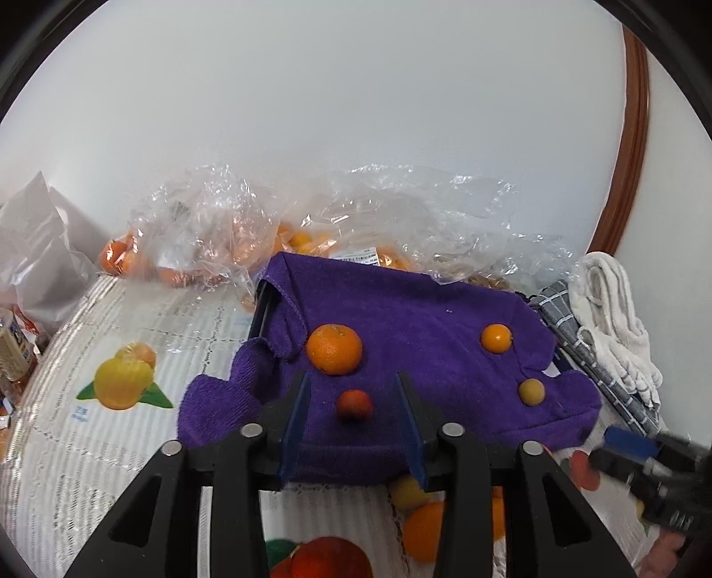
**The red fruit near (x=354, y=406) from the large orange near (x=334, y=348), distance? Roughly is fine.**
~5 cm

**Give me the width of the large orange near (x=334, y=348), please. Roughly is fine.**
I'd say 4 cm.

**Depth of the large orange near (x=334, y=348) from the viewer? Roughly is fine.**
About 19 cm.

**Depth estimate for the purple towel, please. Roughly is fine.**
28 cm or so.

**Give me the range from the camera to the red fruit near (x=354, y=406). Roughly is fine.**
Its depth is about 16 cm.

